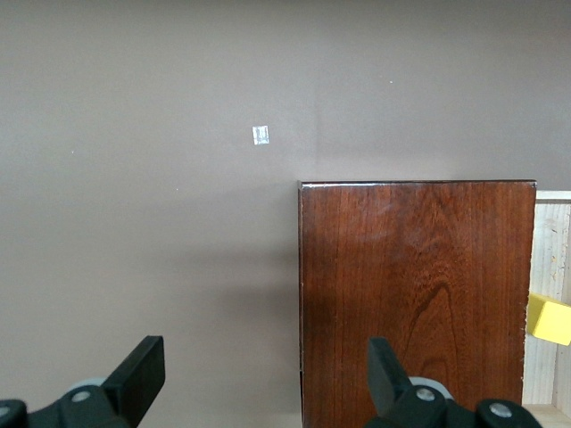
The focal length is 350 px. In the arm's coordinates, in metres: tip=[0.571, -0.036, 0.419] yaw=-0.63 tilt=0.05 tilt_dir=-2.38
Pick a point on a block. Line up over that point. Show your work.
Block: pixel (550, 321)
Where the gripper would land: (284, 220)
Gap right in the image: about 0.337 m
Gap up in the image: about -0.111 m
Image right, in the arm's axes = (cos(yaw), sin(yaw)) = (cos(-0.63), sin(-0.63)) = (0.808, -0.589)
Image up, in the arm's axes = (-sin(yaw), cos(yaw)) = (0.589, 0.808)
Move = gap right * image right + gap up * image up = 0.337 * (0.808, -0.589) + (-0.111) * (0.589, 0.808) = (0.207, -0.288) m
Target = tip + move = (0.571, -0.036) + (0.207, -0.288) = (0.778, -0.324) m
Distance to move = sqrt(0.207^2 + (-0.288)^2) = 0.355 m
Lined up already (within 0.02 m)? 0.355 >= 0.02, so no
